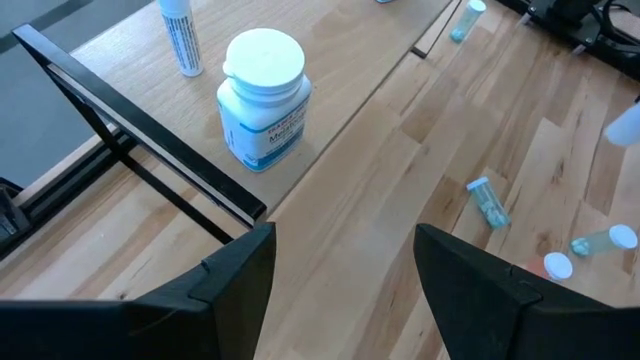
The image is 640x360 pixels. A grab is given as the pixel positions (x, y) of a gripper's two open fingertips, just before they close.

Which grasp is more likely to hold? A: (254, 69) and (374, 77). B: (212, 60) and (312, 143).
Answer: B

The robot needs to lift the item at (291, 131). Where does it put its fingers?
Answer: [[198, 94], [329, 101]]

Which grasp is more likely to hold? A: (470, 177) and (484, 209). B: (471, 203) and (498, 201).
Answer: B

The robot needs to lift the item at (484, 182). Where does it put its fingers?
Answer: [[478, 227], [503, 200]]

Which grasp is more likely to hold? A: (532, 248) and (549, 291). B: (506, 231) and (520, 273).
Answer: A

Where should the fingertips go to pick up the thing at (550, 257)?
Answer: [[529, 248], [546, 291]]

